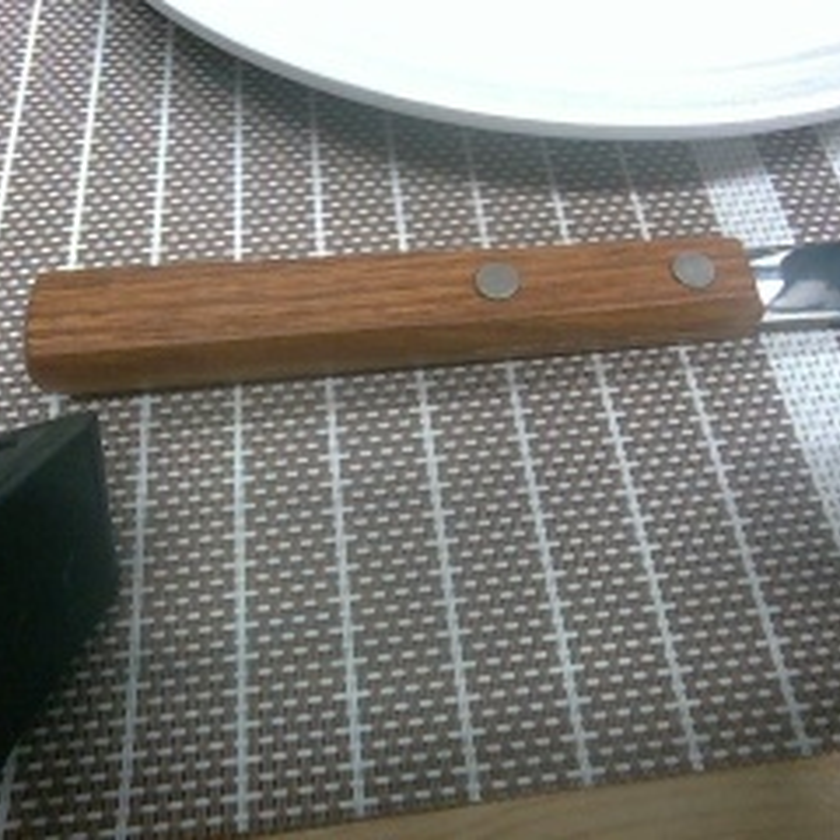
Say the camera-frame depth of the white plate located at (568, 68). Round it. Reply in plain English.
Looking through the camera, the white plate located at (568, 68) is about 13 centimeters away.
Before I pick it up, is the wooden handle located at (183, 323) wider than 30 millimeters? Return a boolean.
false
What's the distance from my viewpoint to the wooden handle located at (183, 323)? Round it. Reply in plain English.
The estimated depth of the wooden handle located at (183, 323) from the camera is 10 centimeters.
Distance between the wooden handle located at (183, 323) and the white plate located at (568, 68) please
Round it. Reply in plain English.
The vector from the wooden handle located at (183, 323) to the white plate located at (568, 68) has a length of 8 centimeters.
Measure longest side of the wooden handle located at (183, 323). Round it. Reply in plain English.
The longest visible dimension of the wooden handle located at (183, 323) is 10 centimeters.
